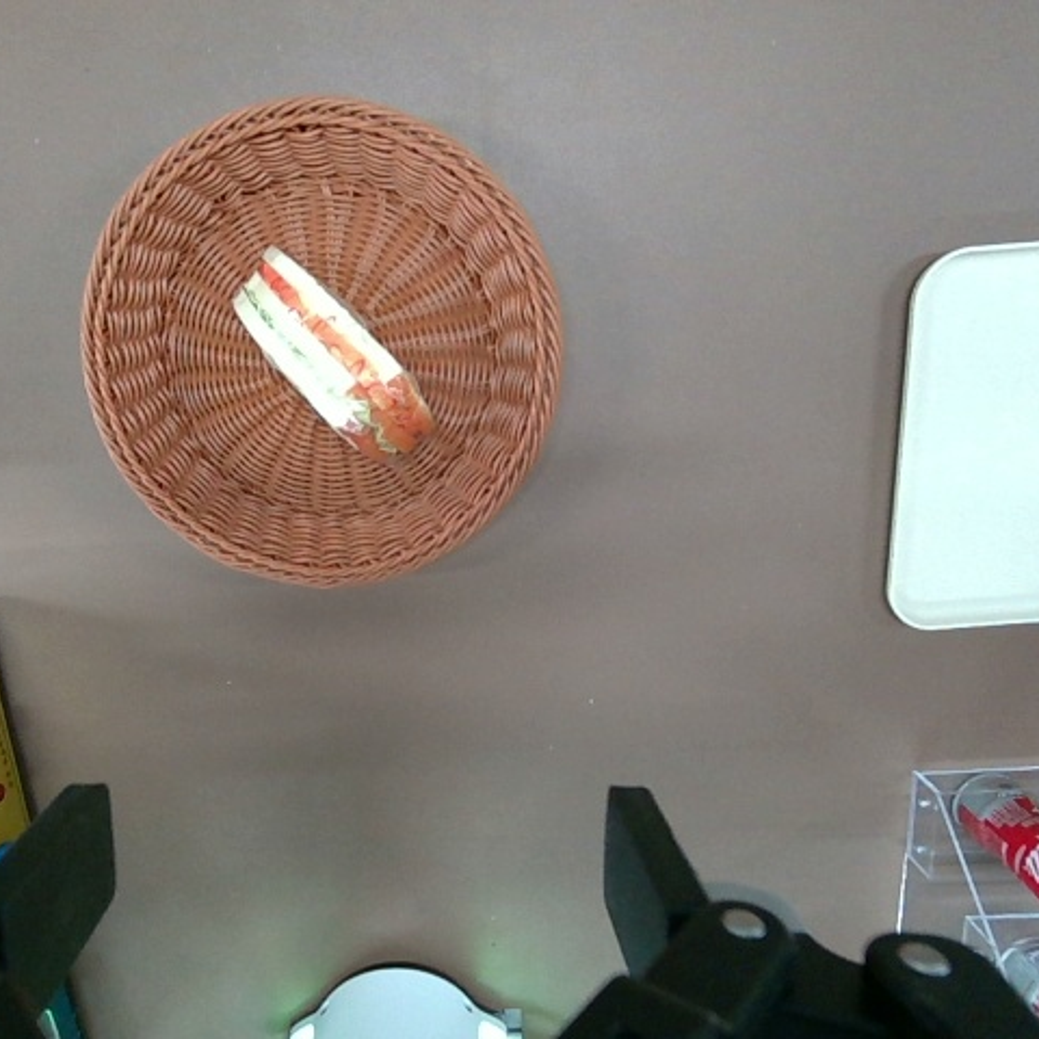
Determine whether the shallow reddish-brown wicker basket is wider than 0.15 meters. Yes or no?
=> Yes.
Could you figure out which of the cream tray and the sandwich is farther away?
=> My answer is the cream tray.
